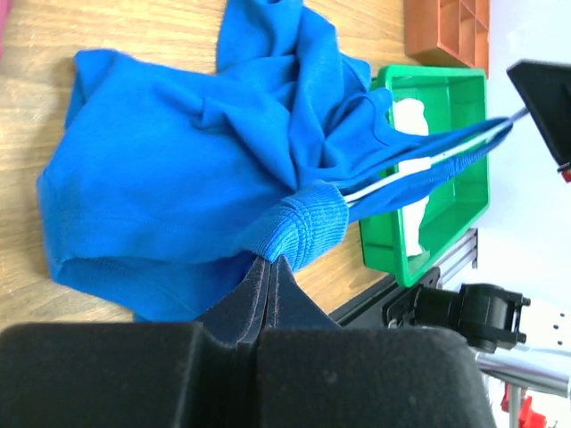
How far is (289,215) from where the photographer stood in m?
0.152

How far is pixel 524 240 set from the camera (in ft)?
2.356

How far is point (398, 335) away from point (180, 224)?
19.1 centimetres

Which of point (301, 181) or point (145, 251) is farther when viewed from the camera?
point (301, 181)

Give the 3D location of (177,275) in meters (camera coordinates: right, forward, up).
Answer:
(-0.065, 0.208, -0.034)

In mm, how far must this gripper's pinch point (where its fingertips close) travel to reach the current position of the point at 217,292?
63

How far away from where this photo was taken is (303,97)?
26.6 centimetres

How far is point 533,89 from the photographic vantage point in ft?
0.789

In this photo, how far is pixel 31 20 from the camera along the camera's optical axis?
187 mm

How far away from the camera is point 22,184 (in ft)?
0.614

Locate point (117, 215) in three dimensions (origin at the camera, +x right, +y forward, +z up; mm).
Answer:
(-91, 185, 2)

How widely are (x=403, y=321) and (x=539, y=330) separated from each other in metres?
0.165

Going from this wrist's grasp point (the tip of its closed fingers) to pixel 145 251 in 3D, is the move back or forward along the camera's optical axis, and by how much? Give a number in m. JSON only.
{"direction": "forward", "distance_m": 0.043}

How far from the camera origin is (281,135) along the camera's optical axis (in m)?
0.253

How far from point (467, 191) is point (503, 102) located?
193 millimetres

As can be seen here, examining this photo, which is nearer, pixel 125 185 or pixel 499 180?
pixel 125 185

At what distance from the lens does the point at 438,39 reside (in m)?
0.477

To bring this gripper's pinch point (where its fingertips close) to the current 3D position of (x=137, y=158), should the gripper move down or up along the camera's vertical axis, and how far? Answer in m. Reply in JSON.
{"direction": "up", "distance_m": 0.053}

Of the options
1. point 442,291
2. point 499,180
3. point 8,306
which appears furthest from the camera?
point 499,180

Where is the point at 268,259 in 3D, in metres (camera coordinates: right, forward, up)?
(-0.008, 0.134, -0.016)

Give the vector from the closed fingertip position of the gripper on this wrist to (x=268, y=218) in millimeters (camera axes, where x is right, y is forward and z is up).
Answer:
(-2, 5, 18)

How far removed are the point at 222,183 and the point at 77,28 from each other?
0.123m

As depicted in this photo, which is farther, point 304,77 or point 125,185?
point 304,77

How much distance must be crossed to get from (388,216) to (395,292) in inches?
6.86

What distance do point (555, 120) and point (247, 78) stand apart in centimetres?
21.6

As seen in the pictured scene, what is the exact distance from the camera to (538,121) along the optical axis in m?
0.238

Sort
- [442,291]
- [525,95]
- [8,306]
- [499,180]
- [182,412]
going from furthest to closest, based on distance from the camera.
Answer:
1. [499,180]
2. [442,291]
3. [525,95]
4. [8,306]
5. [182,412]
